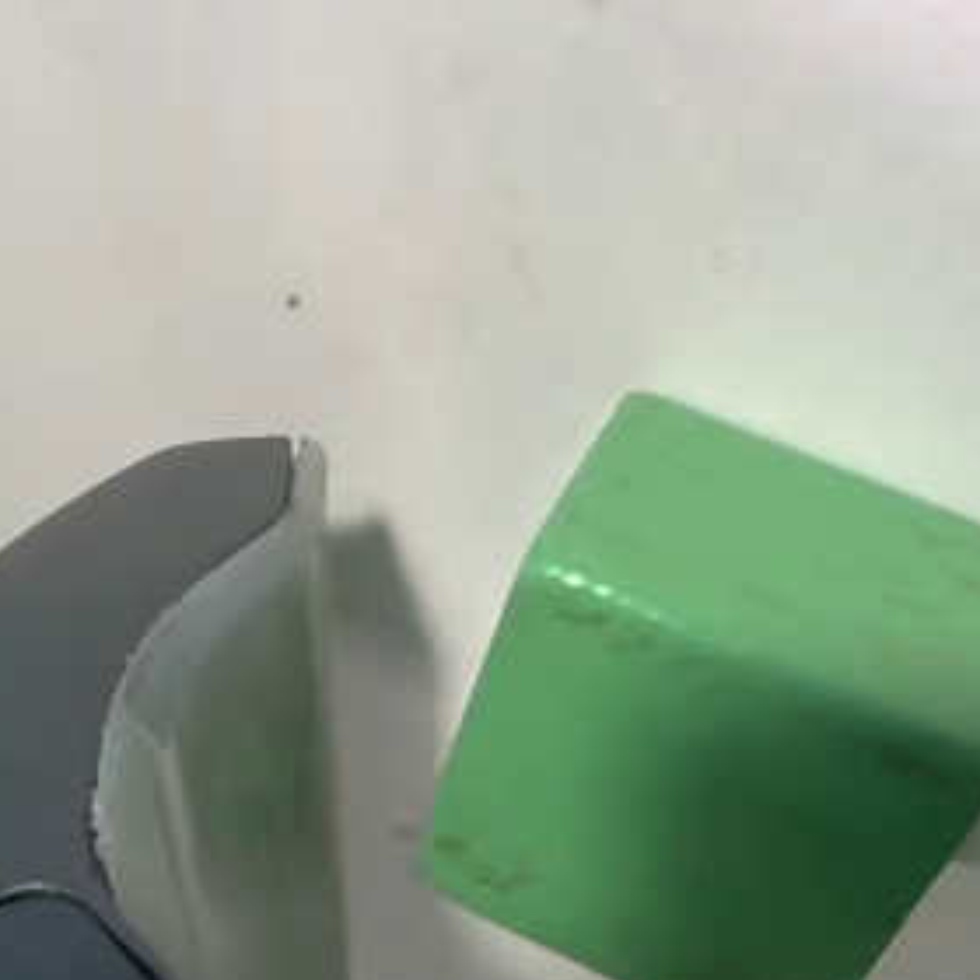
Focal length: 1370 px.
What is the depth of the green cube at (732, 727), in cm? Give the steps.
Physical span ≈ 4.1 cm
Endpoints: (493, 631), (974, 824)
Apparent span = √((974 - 493)² + (824 - 631)²) = 518 px
Depth = focal length × physical span / apparent span = 1370 × 4.1 / 518 = 10.8 cm
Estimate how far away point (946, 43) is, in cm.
11.5
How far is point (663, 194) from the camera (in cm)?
13.1
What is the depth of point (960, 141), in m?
0.118
